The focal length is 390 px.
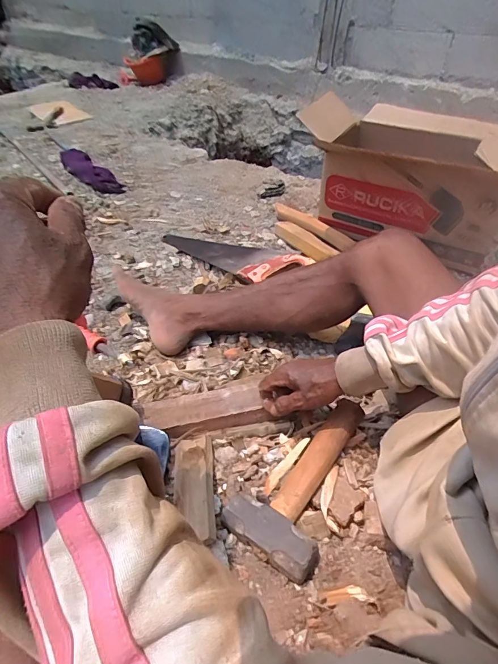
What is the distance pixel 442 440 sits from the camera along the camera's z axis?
1.432ft

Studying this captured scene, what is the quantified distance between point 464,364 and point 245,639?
1.136ft

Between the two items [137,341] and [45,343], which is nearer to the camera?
[45,343]

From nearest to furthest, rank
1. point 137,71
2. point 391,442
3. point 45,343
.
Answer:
point 45,343 < point 391,442 < point 137,71

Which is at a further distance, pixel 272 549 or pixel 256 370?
pixel 256 370

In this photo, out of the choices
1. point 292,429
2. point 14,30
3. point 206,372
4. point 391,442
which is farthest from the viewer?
point 14,30

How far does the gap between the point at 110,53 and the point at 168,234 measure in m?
1.47

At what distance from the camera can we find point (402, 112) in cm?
108.7

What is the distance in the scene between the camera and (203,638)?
0.456 ft

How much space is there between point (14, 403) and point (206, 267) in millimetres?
791

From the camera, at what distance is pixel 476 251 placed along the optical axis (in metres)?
0.91

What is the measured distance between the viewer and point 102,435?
0.514 feet

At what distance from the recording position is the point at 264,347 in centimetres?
71.6

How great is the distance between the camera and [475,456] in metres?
0.25

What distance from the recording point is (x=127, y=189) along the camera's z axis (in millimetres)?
1177

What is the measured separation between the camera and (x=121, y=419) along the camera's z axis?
169 mm

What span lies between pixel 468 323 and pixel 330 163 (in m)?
0.69

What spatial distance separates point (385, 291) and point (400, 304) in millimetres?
29

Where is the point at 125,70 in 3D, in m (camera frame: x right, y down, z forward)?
(-0.649, -1.378, 2.052)

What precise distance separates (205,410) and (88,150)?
1188 millimetres

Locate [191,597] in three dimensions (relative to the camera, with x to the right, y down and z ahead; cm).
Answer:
(-2.1, 10.0, 14.6)

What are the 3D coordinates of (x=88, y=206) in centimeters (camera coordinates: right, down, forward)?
(-45.1, -35.2, 109.4)

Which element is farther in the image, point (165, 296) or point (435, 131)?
point (435, 131)
